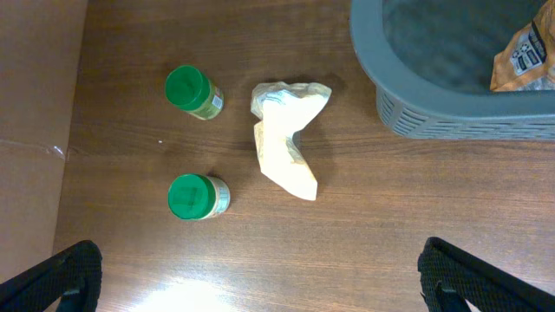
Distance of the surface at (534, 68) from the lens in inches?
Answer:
12.1 inches
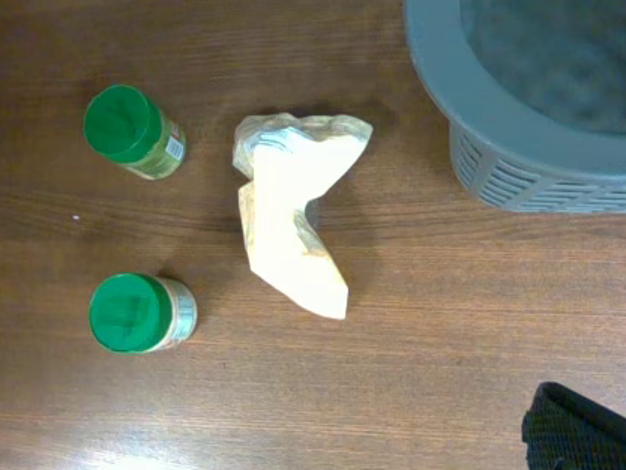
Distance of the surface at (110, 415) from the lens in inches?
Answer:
18.2 inches
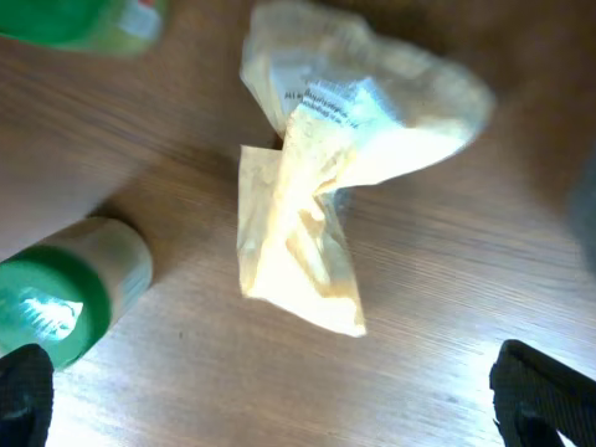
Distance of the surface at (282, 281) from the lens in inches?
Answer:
8.6 inches
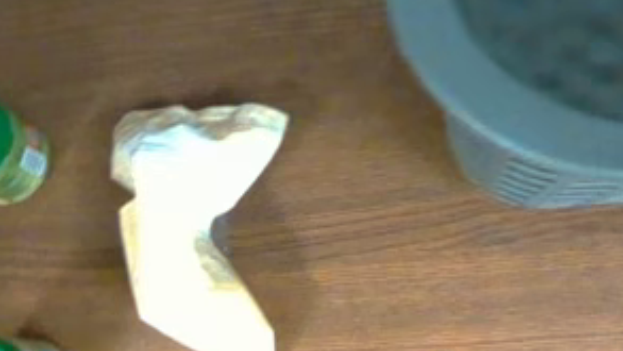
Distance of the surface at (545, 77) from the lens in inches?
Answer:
18.6 inches
